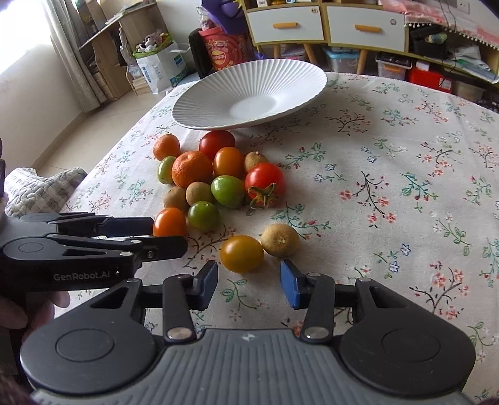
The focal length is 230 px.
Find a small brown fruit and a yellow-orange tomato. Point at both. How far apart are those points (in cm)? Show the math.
Small brown fruit: pixel (279, 238), depth ≈ 15.4 cm
Yellow-orange tomato: pixel (229, 159), depth ≈ 21.2 cm
Offset across the image ≈ 7.7 cm
Depth offset = 21.2 − 15.4 = 5.8 cm
Total distance = √(offset across the image² + depth offset²) = √(7.7² + 5.8²) = 9.6 cm
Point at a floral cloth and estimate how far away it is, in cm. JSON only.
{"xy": [390, 168], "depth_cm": 18.8}
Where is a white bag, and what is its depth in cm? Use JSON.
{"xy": [163, 69], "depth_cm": 124.6}
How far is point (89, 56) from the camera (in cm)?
136.7
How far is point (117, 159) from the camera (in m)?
0.333
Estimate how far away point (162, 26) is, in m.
1.233
